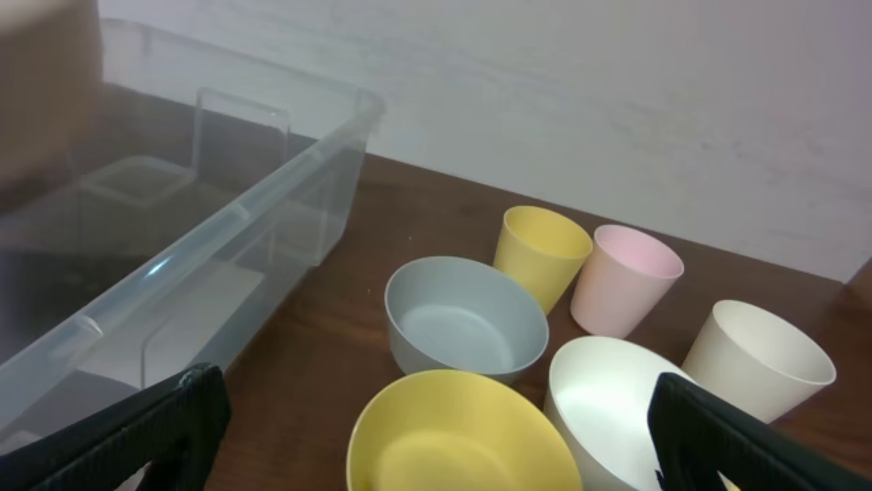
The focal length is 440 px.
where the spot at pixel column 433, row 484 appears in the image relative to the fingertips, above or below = below
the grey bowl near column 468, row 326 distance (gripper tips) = 273 mm
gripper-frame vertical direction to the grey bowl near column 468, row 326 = down
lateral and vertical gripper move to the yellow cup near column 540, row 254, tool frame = right: 80 mm, then down: 75 mm
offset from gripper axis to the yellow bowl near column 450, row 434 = right: 10 mm, then down: 148 mm
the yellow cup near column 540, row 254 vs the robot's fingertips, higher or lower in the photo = higher
